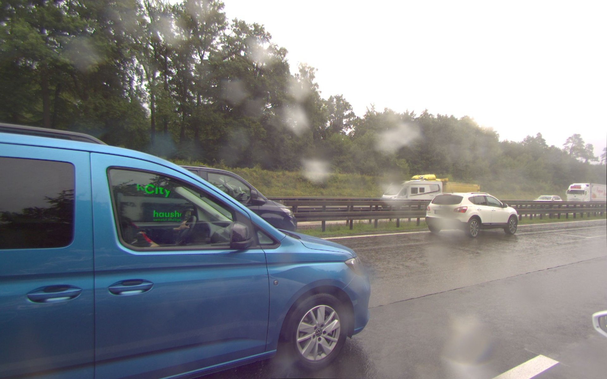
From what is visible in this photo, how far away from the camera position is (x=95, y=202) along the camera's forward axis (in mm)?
1905

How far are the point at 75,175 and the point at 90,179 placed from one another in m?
0.09

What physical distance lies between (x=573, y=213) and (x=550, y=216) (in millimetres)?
5252

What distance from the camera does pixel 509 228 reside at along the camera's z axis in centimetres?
1231

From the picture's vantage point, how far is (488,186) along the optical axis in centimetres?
7279

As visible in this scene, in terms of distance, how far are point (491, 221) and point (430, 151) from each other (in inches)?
2600

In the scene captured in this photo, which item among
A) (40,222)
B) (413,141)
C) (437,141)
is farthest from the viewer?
(437,141)

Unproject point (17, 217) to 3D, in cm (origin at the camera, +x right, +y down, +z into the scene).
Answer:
(-156, 13, 168)

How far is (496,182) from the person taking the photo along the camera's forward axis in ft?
246

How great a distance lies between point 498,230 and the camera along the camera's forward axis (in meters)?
12.4

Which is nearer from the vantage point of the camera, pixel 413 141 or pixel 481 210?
pixel 481 210

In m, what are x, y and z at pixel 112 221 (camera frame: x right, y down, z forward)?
(-1.47, 0.21, 2.36)

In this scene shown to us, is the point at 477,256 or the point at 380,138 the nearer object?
the point at 477,256

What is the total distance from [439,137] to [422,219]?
69293 millimetres

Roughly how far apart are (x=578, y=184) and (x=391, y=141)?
33064 mm

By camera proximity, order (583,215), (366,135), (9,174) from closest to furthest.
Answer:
(9,174) < (583,215) < (366,135)

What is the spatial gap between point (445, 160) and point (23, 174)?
8091cm

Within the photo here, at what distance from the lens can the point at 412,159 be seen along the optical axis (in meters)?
73.0

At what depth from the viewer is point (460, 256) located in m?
10.9

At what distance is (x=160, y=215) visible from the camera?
207 centimetres

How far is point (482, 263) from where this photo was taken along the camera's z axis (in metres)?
11.6

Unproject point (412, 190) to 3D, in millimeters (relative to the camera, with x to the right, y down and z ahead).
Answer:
(10611, -72, 31022)

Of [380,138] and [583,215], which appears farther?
[380,138]
